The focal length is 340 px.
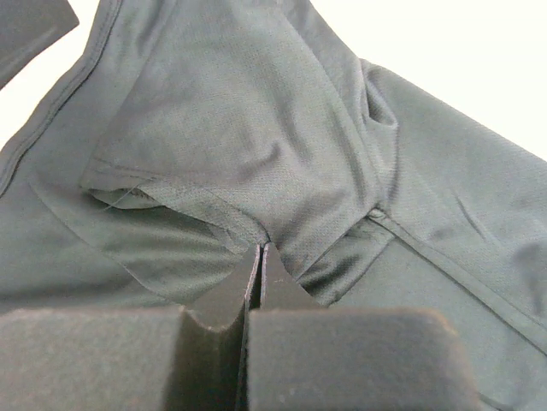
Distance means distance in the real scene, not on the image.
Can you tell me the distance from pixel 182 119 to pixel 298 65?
0.072m

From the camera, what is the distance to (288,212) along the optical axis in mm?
173

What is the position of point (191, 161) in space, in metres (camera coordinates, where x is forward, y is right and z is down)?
(0.188, -0.047, -0.026)

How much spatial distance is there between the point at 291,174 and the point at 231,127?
45 millimetres

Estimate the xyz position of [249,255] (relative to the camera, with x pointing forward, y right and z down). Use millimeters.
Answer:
(129, -10, 19)

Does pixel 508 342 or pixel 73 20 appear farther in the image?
pixel 508 342

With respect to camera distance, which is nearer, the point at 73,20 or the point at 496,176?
the point at 73,20

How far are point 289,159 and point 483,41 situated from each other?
13.4cm

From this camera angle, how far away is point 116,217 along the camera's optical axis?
192 mm

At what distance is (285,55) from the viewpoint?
188 millimetres

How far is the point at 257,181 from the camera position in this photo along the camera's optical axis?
0.177 m

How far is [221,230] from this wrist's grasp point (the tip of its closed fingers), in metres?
0.040

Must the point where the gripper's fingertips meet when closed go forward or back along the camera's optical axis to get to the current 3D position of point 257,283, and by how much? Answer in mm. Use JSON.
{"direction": "back", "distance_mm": 48}

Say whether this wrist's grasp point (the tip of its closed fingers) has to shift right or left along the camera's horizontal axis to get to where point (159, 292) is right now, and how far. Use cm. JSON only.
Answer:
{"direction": "left", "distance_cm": 5.7}

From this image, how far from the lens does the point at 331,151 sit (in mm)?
183

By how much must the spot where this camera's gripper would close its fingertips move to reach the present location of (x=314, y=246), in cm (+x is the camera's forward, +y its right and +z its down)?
(2.6, 2.6, 0.1)

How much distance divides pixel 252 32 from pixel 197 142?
0.230 feet

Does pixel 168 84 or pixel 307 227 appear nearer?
pixel 307 227

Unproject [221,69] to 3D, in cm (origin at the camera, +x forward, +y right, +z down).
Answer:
(19.4, -3.1, -7.9)

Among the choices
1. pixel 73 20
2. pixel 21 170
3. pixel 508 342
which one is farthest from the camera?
pixel 21 170

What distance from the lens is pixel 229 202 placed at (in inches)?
6.84

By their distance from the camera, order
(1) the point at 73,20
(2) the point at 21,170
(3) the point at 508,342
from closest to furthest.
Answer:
(1) the point at 73,20 → (3) the point at 508,342 → (2) the point at 21,170

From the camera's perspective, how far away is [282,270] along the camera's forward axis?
0.111 metres

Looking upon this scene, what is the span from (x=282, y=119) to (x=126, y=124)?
91 millimetres

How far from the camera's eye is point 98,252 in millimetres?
193

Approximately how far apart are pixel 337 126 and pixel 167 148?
3.78 inches

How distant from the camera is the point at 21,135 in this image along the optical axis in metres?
0.204
